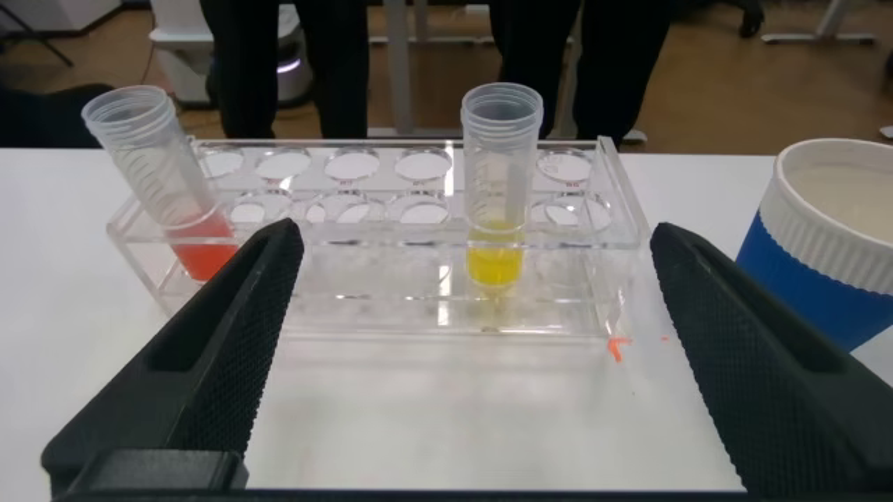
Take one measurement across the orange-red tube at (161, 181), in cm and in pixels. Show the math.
Physical span ≈ 3.0 cm
Endpoints: (138, 198), (196, 157)
Span in pixels = √((196 - 138)² + (198 - 157)²) = 71 px
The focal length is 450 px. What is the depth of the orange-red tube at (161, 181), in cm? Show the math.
Distance = focal length · physical span / span in pixels = 450 · 3.0 / 71 = 19.0 cm
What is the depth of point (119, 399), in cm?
7.6
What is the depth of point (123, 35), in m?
2.59
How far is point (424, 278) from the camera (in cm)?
25.7
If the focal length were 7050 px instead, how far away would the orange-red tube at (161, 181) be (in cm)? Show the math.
Distance = focal length · physical span / span in pixels = 7050 · 3.0 / 71 = 297.9 cm
